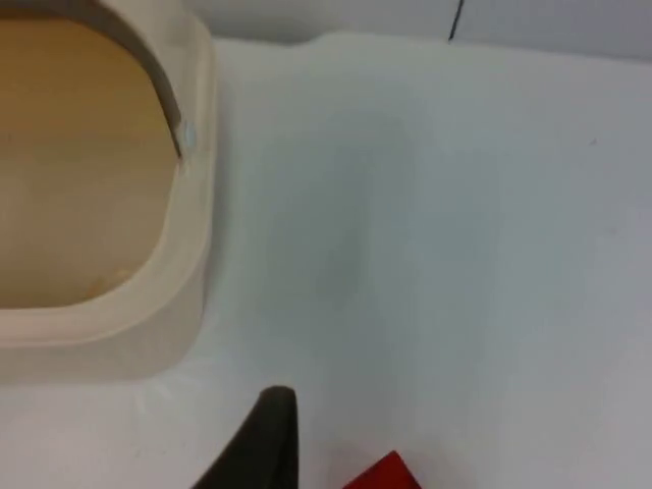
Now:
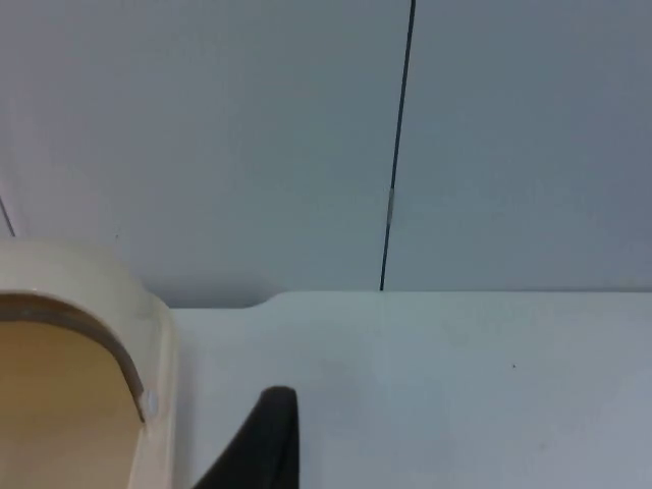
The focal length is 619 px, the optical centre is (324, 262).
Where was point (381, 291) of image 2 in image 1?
[450, 42]
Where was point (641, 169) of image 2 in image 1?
out of view
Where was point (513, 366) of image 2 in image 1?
[588, 145]
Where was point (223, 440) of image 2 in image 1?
[260, 190]
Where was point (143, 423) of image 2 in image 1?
[179, 158]
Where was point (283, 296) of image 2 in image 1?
[335, 36]
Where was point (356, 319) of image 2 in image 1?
[416, 73]
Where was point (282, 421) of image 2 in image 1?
on the gripper
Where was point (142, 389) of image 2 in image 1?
[179, 118]
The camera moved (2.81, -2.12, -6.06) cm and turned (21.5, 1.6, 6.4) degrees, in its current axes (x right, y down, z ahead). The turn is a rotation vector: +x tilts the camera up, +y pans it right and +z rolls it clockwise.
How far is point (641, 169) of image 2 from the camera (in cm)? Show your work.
Same point in image 1: out of view, so can't triangulate
Depth by eye ~ 60.3 cm
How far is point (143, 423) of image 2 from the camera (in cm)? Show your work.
Same point in image 1: (179, 158)
Lens distortion: small
Corrected for the turn = (179, 158) rotated by (-21.5, -1.6, -6.4) degrees = (161, 411)
Shift in x = 161 - 143 = 18 px
Pixels from centre = 161 - 324 = -163 px
Depth = (focal length * move right - pixels from centre * move ahead) / shift = (619 * 2.81 - (-163) * (-6.06)) / 18 = (1739.39 - 987.78) / 18 = 751.61 / 18 = 41.8 cm
